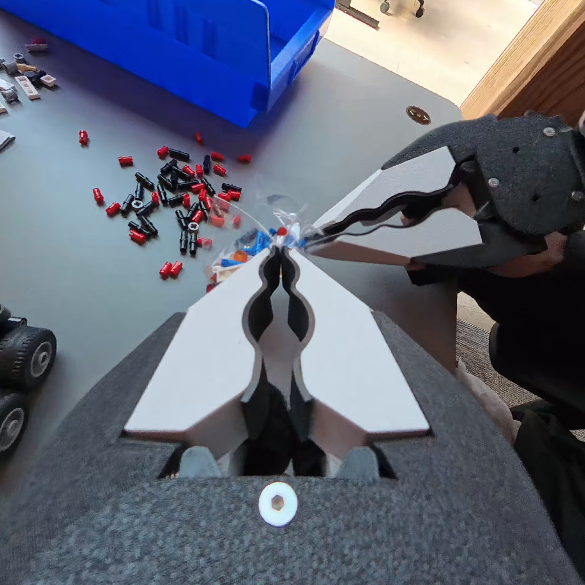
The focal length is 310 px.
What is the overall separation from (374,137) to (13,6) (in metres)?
0.360

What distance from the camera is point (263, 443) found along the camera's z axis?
0.181m

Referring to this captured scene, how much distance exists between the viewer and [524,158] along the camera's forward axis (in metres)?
0.180

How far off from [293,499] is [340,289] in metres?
0.068

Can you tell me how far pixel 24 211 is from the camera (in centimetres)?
20.0

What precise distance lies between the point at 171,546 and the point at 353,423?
0.125 ft

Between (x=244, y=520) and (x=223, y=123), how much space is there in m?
0.316

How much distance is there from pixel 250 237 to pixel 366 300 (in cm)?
10.8

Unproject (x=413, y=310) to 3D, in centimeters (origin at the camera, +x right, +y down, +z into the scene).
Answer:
(9.8, 1.5, 25.8)

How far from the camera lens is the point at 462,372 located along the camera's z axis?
1.348 ft

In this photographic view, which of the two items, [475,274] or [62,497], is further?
[475,274]

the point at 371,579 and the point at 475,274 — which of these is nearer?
the point at 371,579

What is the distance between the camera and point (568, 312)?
0.905ft

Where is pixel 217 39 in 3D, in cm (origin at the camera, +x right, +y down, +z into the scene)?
(-5.6, -19.0, 23.1)

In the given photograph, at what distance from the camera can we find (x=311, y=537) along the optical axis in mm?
47

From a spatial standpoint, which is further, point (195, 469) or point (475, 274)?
point (475, 274)

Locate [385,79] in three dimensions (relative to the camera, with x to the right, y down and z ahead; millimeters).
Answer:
(125, -286, 419)

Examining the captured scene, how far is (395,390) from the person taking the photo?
7.4cm

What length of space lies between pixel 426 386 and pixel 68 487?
7.5cm

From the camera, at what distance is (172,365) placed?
0.078m

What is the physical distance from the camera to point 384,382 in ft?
0.249
